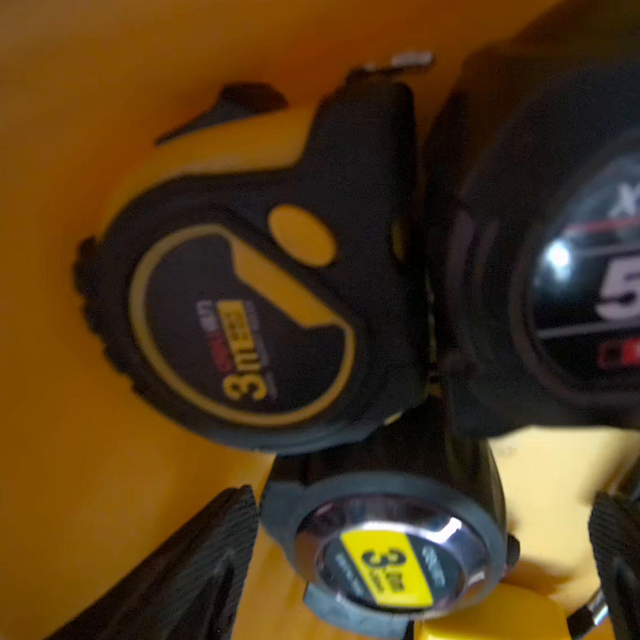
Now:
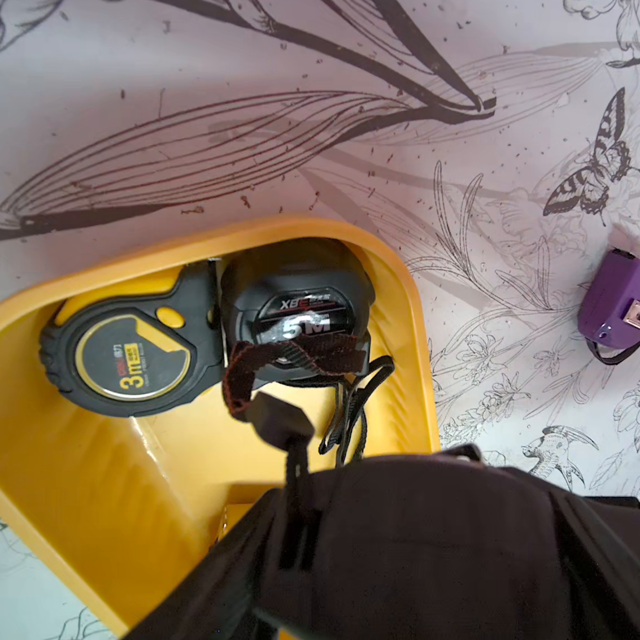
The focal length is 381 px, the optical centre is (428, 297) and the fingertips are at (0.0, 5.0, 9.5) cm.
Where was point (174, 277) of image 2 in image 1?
[306, 122]
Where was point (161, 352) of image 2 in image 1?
[293, 326]
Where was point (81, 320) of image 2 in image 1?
[127, 233]
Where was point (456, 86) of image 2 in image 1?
out of view
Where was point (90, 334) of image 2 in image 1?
[148, 270]
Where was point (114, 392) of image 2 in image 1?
[214, 402]
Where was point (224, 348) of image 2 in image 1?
[431, 331]
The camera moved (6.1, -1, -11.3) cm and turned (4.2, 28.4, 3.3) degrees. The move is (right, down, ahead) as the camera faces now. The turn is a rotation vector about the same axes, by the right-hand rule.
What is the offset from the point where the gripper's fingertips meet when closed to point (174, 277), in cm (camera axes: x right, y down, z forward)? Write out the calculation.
In image 1: (306, 122)
Lens distortion: small
Corrected for the turn = (306, 122) rotated by (-4.2, -28.4, -3.3) degrees = (28, 114)
Shift in y = 114 - 277 = -163 px
Pixels from centre = 114 - 297 = -183 px
Depth = (focal length * move down - pixels from centre * move ahead) / shift = (381 * (-1) - (-183) * (-11.3)) / (-163) = (-381 - 2067.9) / (-163) = -2448.9 / (-163) = 15.0 cm
Right of the camera = (x - centre x) * depth / focal length = (174 - 428) * 15.0 / 381 = -10.0 cm
Down from the camera = (y - centre y) * depth / focal length = (277 - 297) * 15.0 / 381 = -0.8 cm
Offset = (right, down, depth) - fingertips = (-10.0, -0.8, 15.0) - (0.0, 5.0, 9.5) = (-10.0, -5.8, 5.5) cm
Would the fingertips close on that exact spot? no
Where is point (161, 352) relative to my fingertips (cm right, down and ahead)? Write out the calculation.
In image 1: (293, 326)
Lens distortion: small
Corrected for the turn = (293, 326) rotated by (-4.2, -28.4, -3.3) degrees = (7, 391)
Shift in x = 7 - 161 = -154 px
Pixels from centre = 7 - 428 = -421 px
Depth = (focal length * move right - pixels from centre * move ahead) / shift = (381 * 6.1 - (-421) * (-11.3)) / (-154) = (2324.1 - 4757.3) / (-154) = -2433.2 / (-154) = 15.8 cm
Right of the camera ≈ -11.0 cm
Down from the camera ≈ 2.1 cm
Offset = (right, down, depth) - fingertips = (-11.0, 2.1, 15.8) - (0.0, 5.0, 9.5) = (-11.0, -2.9, 6.3) cm
Would the fingertips close on that exact spot? no
